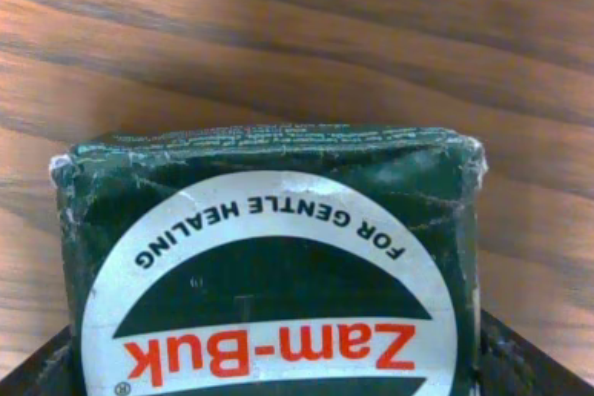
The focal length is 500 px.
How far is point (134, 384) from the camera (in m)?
0.07
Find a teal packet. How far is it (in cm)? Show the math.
Location: (273, 300)
Opposite edges: (66, 285), (476, 285)
Apparent size = 476 - 66 = 410 px
Actual size ~ 6.0 cm
Depth = focal length * actual size / apparent size = 500 * 6.0 / 410 = 7.3 cm
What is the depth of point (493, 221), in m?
0.10
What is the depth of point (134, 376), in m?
0.07
